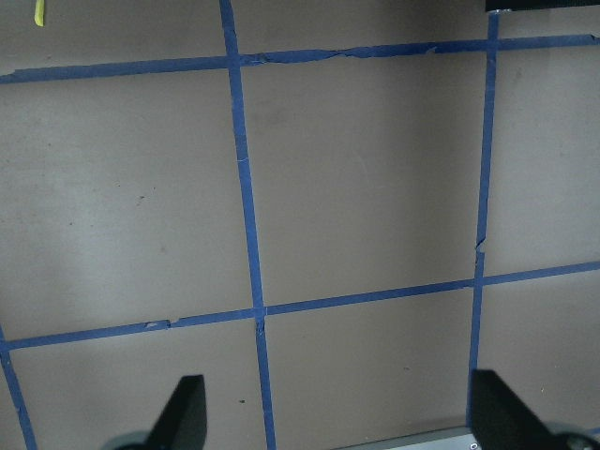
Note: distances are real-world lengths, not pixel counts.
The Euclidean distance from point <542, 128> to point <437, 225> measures 0.140 metres.
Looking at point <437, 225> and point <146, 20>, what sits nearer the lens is point <146, 20>.
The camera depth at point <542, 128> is 0.432 metres.
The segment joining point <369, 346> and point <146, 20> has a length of 0.380 metres.
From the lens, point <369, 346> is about 0.474 metres away.
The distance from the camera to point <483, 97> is 0.413 metres.
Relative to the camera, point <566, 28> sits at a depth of 0.406 metres.
